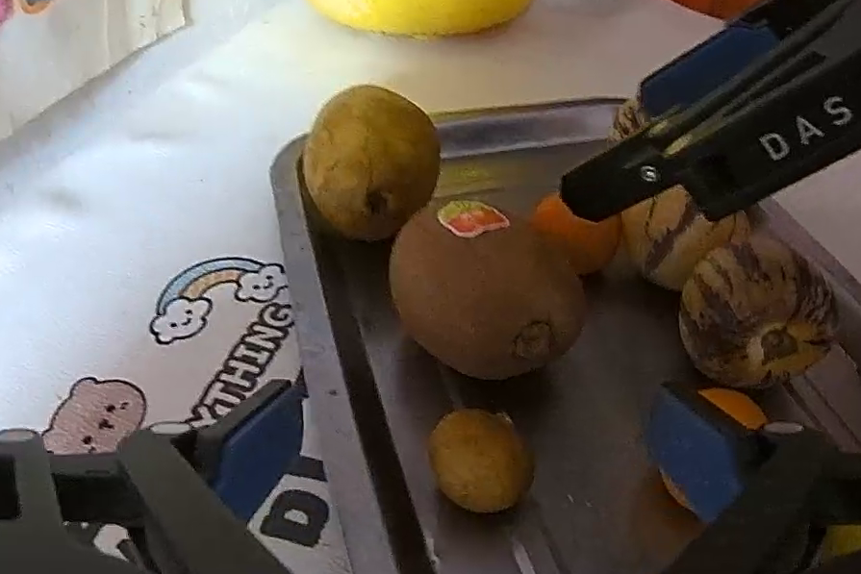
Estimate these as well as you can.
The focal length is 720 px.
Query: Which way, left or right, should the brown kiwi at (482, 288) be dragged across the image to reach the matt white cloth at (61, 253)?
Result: Left
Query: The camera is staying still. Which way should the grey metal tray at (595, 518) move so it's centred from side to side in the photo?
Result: Left
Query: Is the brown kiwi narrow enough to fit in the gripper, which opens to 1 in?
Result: Nope
